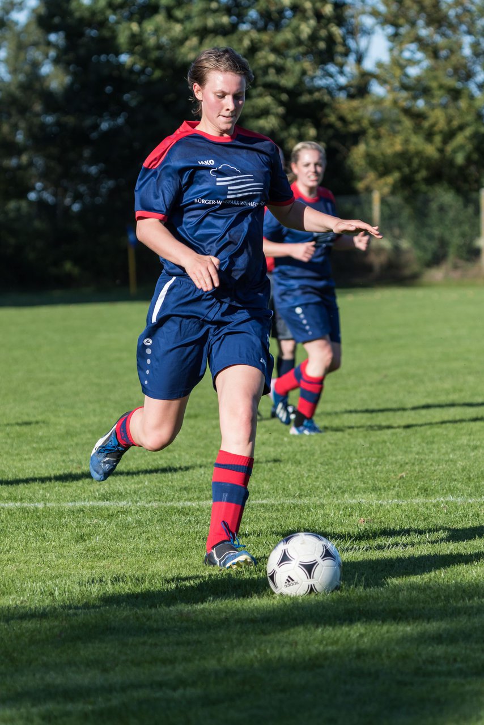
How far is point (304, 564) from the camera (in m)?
7.789
